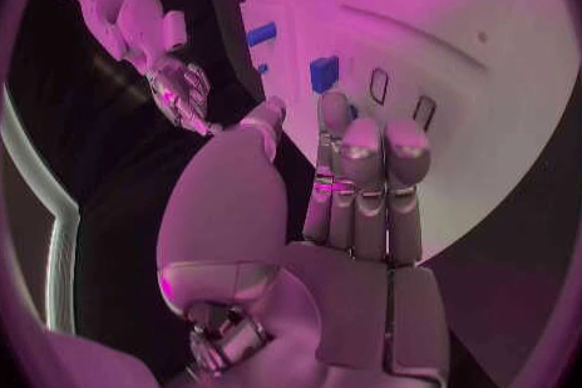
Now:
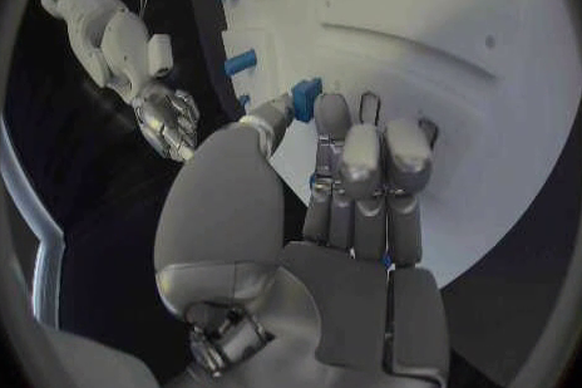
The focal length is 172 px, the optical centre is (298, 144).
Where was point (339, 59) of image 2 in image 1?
[354, 38]
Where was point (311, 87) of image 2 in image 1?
[328, 63]
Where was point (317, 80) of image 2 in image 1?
[334, 57]
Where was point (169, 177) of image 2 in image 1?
[185, 147]
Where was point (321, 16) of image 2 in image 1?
out of view
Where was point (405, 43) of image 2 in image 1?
[411, 30]
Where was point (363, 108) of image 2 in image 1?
[373, 82]
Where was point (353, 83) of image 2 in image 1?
[365, 61]
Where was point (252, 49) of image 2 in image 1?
[272, 22]
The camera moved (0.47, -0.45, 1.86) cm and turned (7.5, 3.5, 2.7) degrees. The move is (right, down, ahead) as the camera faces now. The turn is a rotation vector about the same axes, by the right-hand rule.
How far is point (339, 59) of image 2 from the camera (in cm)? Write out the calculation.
Same point in image 1: (354, 38)
Lens distortion: too large to triangulate
Depth by eye ~ 11.1 cm
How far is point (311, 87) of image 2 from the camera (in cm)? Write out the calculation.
Same point in image 1: (328, 63)
Lens distortion: too large to triangulate
Depth by eye ~ 12.5 cm
